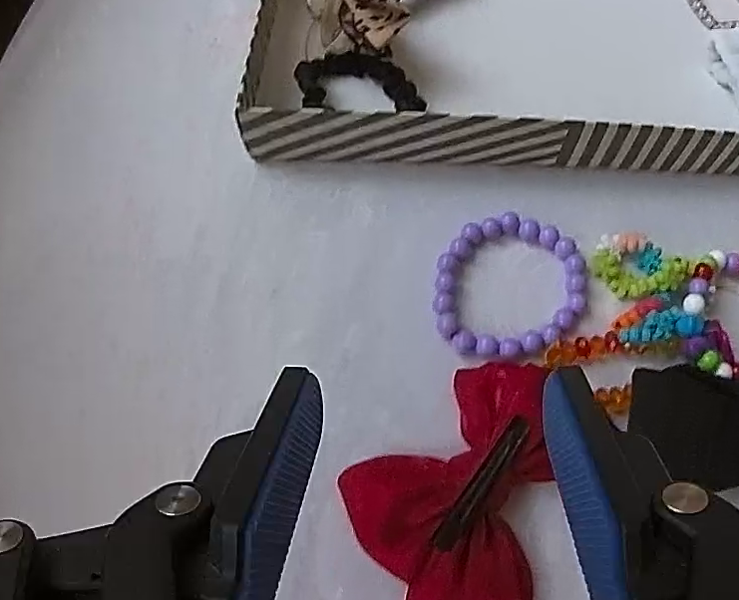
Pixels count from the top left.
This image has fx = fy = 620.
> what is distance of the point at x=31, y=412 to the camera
Roughly 23.5 cm.
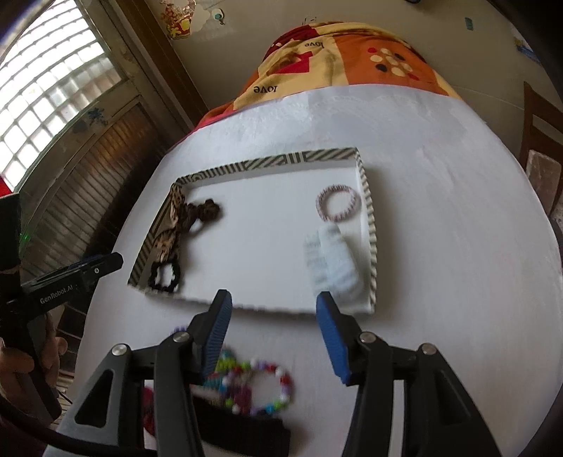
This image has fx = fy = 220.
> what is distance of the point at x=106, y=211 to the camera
Roughly 46.6 cm.
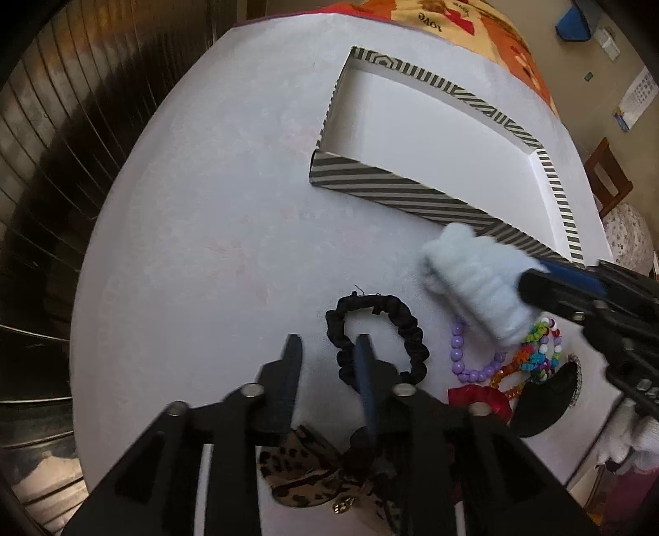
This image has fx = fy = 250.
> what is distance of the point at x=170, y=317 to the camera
Roughly 13.3 cm.
